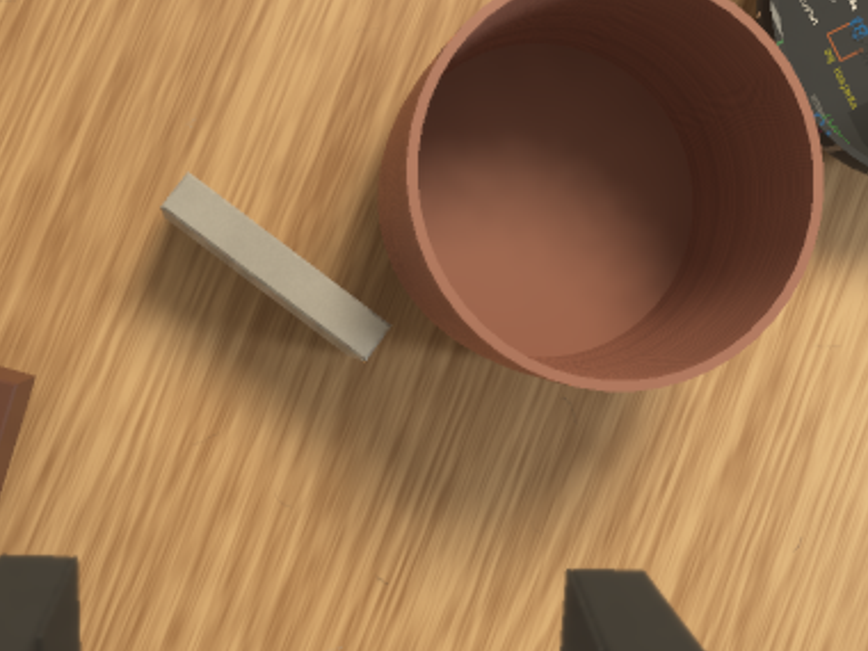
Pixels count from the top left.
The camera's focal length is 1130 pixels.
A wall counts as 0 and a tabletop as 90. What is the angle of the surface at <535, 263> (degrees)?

90°

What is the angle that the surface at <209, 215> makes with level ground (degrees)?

0°

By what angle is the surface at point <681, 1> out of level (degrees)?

89°

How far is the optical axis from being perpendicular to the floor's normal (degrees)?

78°

